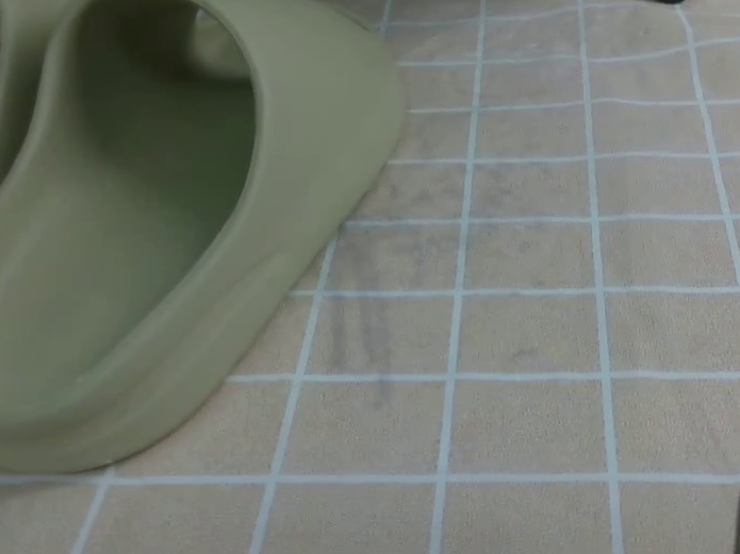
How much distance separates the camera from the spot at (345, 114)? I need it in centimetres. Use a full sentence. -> The image puts the spot at (345, 114) at a depth of 36 centimetres.
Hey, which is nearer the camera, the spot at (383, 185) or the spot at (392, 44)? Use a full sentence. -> From the camera's viewpoint, the closer of the spot at (383, 185) and the spot at (392, 44) is the spot at (383, 185).
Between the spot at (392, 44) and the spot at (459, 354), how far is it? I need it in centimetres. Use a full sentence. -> The distance of the spot at (459, 354) from the spot at (392, 44) is about 23 centimetres.
